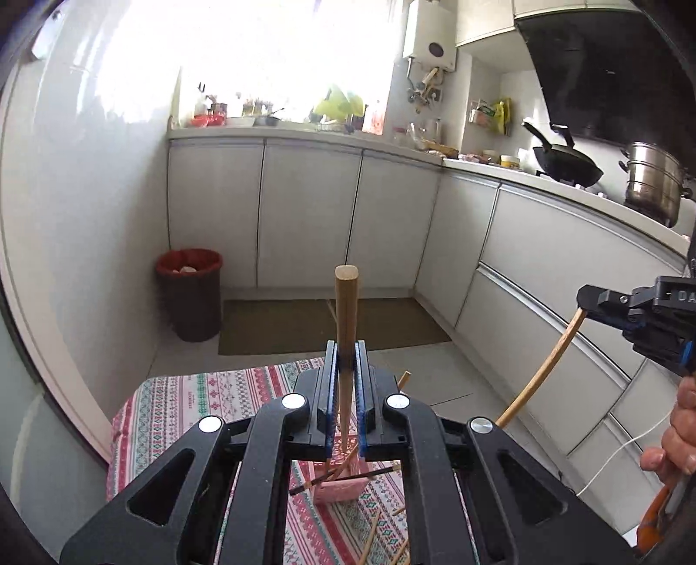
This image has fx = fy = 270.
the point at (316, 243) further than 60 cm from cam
Yes
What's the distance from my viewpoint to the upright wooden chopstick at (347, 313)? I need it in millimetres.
99 mm from the camera.
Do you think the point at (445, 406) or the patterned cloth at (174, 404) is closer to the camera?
The patterned cloth at (174, 404), it seems.
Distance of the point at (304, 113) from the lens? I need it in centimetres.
135.0 cm or so.
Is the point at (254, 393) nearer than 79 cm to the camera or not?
Yes
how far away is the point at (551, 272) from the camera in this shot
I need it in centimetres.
Estimated at 63.0 cm.
